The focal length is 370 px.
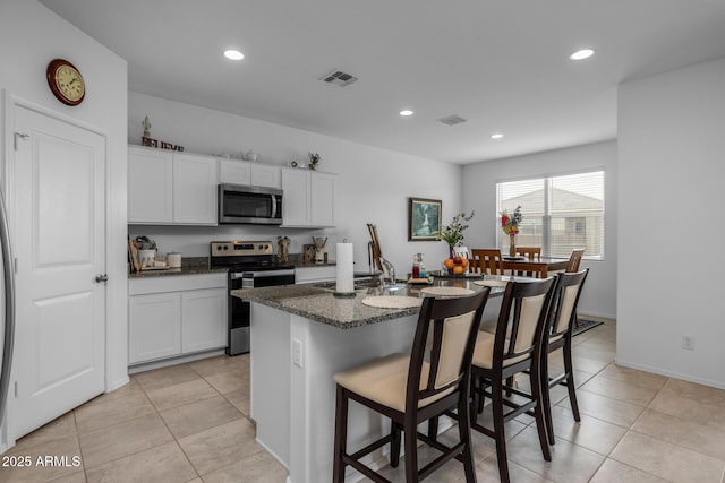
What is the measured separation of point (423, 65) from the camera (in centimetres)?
317

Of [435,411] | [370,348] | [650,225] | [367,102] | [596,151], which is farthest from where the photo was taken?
[596,151]

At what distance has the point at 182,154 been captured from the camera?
12.2 feet

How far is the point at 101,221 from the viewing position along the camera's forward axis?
2.86 meters

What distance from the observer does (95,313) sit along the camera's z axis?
2.83m

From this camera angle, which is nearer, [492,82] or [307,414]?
[307,414]

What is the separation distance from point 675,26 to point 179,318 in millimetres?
4573

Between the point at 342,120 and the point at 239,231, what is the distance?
1851mm

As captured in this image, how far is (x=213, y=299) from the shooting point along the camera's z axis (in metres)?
3.74

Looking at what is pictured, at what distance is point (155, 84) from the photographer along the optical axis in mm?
3535

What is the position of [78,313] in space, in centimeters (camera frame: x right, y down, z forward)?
(-203, 52, 268)

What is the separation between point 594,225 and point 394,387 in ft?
18.1

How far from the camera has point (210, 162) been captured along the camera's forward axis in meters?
3.92

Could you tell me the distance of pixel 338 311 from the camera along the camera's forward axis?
164 cm

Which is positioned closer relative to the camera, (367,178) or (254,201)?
(254,201)

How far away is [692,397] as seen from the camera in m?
2.85

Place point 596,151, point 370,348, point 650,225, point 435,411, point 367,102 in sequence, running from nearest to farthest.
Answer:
point 435,411, point 370,348, point 650,225, point 367,102, point 596,151

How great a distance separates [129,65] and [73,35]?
545 millimetres

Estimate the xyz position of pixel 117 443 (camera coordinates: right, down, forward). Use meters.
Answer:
(-1.45, 1.20, 2.21)

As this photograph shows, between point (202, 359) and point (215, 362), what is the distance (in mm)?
199

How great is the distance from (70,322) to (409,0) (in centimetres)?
313

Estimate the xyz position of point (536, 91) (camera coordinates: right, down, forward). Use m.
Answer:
(1.73, -1.50, 3.71)

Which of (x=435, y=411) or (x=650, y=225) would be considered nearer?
(x=435, y=411)
